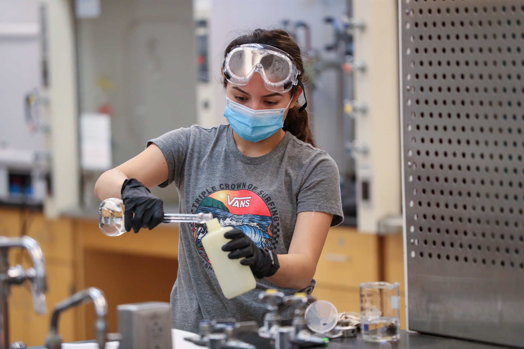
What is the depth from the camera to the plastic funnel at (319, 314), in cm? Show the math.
Edge pixels: (304, 315), (337, 315)
Physical span across the line of sight ≈ 6.8 cm
Apparent span = 337 - 304 = 33 px
Focal length ≈ 1540 px
Distance from the camera = focal length × physical span / apparent span = 1540 × 6.8 / 33 = 317.3 cm
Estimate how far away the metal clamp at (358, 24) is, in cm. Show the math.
Edge pixels: (349, 22), (366, 26)
Physical span across the line of sight ≈ 5.5 cm
Apparent span = √((366 - 349)² + (26 - 22)²) = 17 px
Distance from the camera = focal length × physical span / apparent span = 1540 × 5.5 / 17 = 498.2 cm
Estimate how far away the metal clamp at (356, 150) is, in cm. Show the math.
Edge pixels: (344, 146), (368, 153)
Physical span across the line of sight ≈ 8.1 cm
Apparent span = √((368 - 344)² + (153 - 146)²) = 25 px
Distance from the camera = focal length × physical span / apparent span = 1540 × 8.1 / 25 = 499.0 cm
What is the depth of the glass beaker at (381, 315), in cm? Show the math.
Edge pixels: (379, 281), (380, 341)
Physical span across the line of sight ≈ 12.5 cm
Apparent span = √((380 - 379)² + (341 - 281)²) = 60 px
Distance from the camera = focal length × physical span / apparent span = 1540 × 12.5 / 60 = 320.8 cm
